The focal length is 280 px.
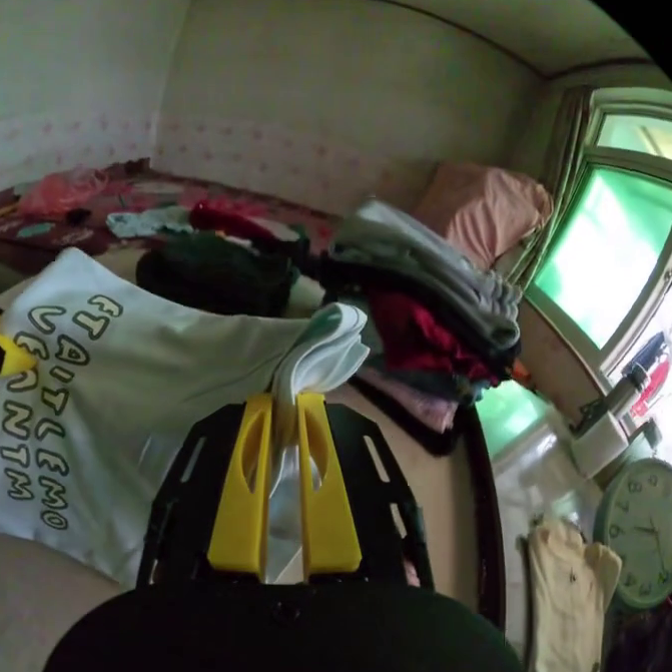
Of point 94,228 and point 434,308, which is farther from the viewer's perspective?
point 94,228

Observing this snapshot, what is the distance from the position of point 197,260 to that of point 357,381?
0.381 metres

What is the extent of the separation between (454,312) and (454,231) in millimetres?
1208

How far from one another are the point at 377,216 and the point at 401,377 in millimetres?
255

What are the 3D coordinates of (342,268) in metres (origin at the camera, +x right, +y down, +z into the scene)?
(0.010, -0.095, 0.400)

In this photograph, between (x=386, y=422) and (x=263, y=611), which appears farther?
(x=386, y=422)

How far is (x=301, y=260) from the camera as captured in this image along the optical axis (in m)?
0.857

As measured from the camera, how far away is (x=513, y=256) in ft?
4.402

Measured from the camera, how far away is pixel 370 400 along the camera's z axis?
18.51 inches

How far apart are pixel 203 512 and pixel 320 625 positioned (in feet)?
0.135

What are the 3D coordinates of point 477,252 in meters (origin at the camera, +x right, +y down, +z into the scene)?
(0.741, -0.452, 1.395)

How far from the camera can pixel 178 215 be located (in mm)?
994

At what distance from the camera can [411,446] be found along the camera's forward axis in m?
0.425

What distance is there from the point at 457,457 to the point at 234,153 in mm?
2491

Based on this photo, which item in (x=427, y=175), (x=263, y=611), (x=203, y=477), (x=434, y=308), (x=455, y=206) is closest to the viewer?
(x=263, y=611)

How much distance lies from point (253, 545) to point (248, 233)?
102.2cm

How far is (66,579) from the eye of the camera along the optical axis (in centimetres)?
10.4

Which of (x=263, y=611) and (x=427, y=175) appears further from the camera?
(x=427, y=175)

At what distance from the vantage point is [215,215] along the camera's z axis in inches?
36.86

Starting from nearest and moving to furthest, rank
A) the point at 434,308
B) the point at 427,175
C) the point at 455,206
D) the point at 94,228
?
1. the point at 434,308
2. the point at 94,228
3. the point at 455,206
4. the point at 427,175

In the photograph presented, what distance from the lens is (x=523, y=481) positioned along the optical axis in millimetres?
403

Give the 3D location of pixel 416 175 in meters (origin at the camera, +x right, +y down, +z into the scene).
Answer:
(0.620, -1.191, 1.938)

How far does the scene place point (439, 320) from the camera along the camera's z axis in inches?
14.84
